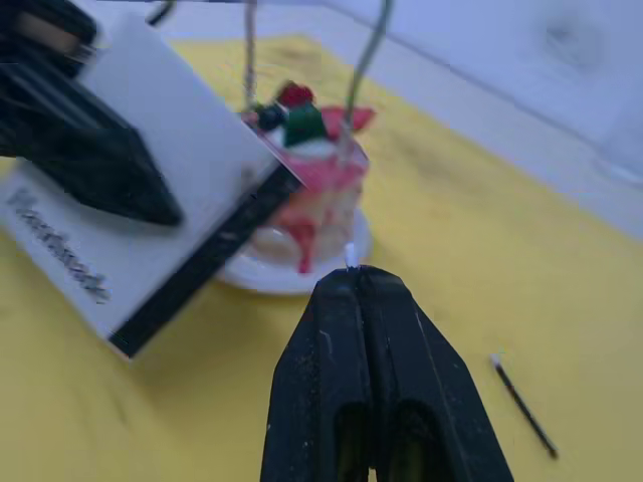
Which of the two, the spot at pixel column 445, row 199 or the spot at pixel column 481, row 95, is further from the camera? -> The spot at pixel column 481, row 95
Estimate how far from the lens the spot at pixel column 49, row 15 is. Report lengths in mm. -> Around 135 mm
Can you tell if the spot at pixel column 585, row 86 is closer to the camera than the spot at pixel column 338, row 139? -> No
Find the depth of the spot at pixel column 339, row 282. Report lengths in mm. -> Around 82 mm
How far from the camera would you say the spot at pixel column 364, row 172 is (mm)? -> Around 204 mm
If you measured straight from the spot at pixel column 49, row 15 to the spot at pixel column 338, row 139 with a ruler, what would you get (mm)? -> Around 122 mm
